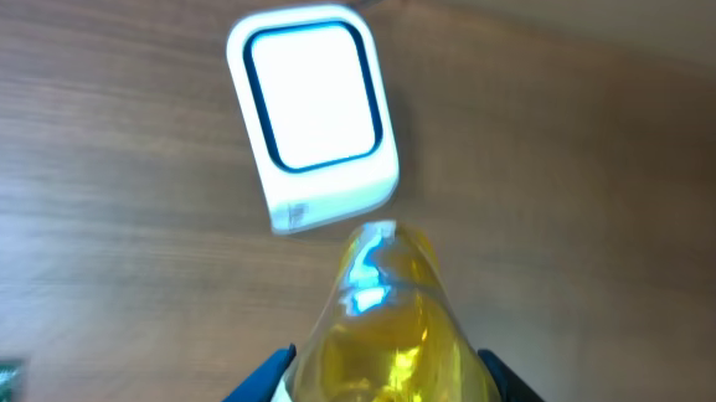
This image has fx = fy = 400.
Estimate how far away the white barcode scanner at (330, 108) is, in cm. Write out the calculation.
True size ≈ 8.8 cm
Opposite edges: (247, 130), (384, 94)
Apparent size = √((384 − 247)² + (130 − 94)²) = 142 px
Distance = focal length × true size ÷ apparent size = 400 × 8.8 ÷ 142 = 24.8 cm
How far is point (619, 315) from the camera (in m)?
0.361
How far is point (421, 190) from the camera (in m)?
0.334
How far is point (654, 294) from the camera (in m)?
0.376
